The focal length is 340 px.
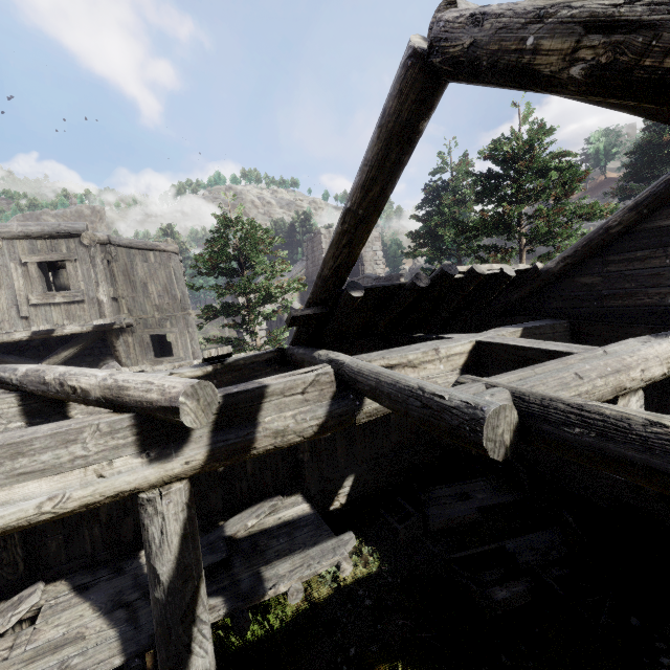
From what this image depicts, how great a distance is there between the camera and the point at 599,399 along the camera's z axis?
3.07m

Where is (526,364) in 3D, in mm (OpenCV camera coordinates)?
(2549, 398, 4469)

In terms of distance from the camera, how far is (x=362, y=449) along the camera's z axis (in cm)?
759

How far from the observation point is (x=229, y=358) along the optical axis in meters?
6.38

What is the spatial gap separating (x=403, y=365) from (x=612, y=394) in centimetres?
228

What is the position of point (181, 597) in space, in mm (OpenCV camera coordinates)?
(-1654, 2829, 3613)

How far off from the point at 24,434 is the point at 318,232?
2770cm

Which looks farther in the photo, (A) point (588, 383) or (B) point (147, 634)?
(B) point (147, 634)

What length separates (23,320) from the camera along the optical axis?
970 centimetres

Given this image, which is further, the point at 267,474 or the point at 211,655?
the point at 267,474

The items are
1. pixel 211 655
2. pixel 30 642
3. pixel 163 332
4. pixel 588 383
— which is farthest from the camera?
pixel 163 332

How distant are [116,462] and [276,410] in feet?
5.43

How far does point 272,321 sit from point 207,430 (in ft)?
130

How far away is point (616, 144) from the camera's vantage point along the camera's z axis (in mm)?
74438

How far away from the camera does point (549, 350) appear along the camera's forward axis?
4.13m

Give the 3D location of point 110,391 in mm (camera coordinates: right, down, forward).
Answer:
(-2363, 589, 3525)

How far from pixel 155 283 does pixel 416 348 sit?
38.4 ft

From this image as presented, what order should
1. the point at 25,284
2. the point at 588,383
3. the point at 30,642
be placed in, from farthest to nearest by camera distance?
the point at 25,284 > the point at 30,642 > the point at 588,383

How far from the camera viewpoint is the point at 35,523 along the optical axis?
3.09 meters

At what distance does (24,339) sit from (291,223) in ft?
190

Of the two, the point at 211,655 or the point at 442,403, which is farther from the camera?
the point at 211,655

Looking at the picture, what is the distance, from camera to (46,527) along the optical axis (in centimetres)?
523

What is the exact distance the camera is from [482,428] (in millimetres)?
2369
